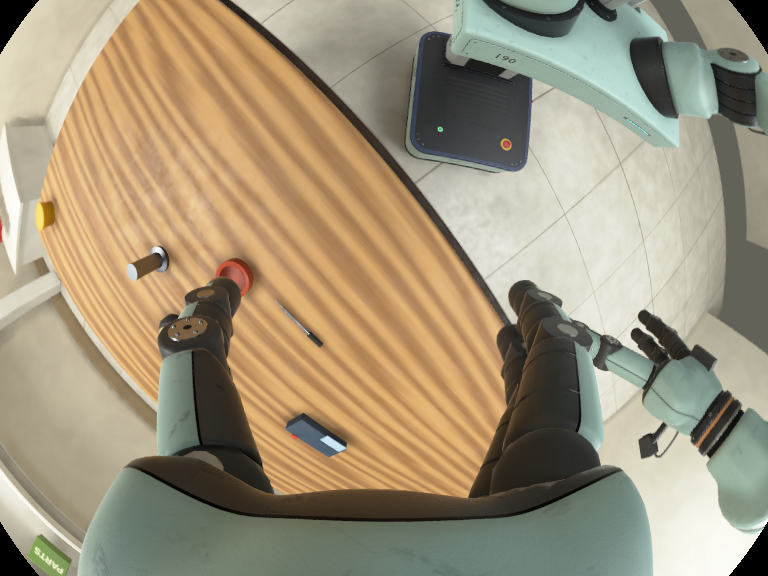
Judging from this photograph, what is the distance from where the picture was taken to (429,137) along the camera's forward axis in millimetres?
868

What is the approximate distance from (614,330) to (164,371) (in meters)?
2.383

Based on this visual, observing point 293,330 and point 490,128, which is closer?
point 293,330

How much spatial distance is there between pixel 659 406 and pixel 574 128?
156.4 cm

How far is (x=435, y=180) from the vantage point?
1169 mm

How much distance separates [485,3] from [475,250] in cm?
115.8

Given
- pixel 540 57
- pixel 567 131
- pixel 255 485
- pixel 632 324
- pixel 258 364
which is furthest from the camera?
pixel 632 324

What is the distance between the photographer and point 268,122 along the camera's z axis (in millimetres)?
378

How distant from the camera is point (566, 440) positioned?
39 millimetres

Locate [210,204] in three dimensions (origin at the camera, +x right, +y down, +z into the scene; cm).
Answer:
(-32.8, -15.8, 42.3)

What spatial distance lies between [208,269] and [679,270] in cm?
314.6

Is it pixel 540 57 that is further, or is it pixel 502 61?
pixel 502 61

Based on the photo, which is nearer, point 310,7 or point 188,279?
point 188,279

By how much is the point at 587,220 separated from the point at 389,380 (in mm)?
1478

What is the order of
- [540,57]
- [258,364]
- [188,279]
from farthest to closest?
[258,364] → [188,279] → [540,57]

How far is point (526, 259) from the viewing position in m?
1.320

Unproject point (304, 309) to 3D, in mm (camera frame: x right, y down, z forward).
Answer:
(-153, 42, 507)

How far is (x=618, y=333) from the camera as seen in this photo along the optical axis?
1555mm

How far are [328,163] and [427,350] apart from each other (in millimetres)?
407

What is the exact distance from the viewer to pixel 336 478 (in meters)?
0.738

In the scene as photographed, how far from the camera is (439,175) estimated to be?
116.0 centimetres

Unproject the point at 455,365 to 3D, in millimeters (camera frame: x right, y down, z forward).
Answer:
(158, 171, 568)

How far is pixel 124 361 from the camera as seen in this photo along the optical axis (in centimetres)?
56.1
